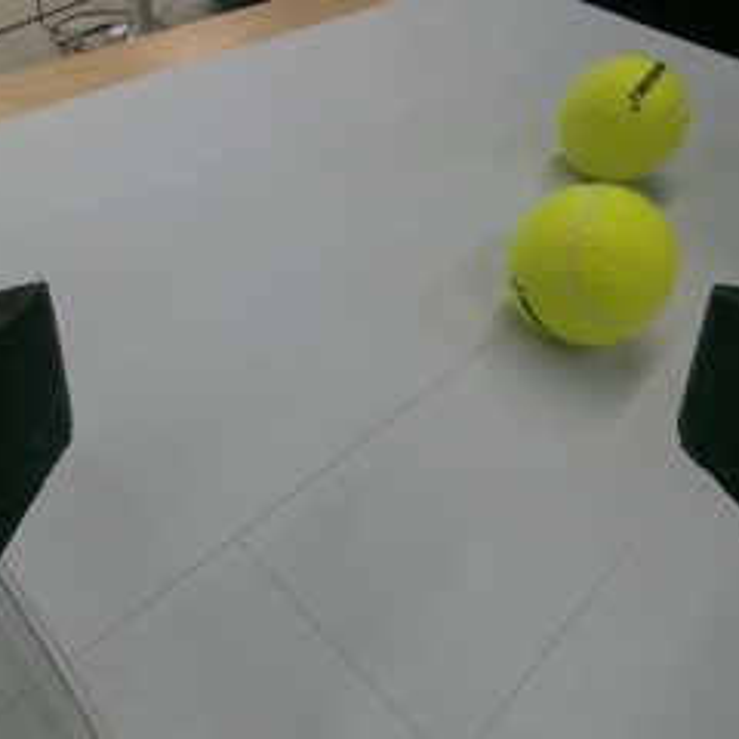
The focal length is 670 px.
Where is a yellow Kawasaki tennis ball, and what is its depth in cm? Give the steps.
Position in the image: (592, 250)
Opposite edges: (509, 264), (675, 264)
Apparent size = 675 - 509 = 166 px
Actual size ≈ 6.2 cm
Depth = focal length × actual size / apparent size = 670 × 6.2 / 166 = 25.0 cm
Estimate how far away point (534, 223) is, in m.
0.265
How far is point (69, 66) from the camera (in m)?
0.485
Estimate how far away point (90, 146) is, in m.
0.366
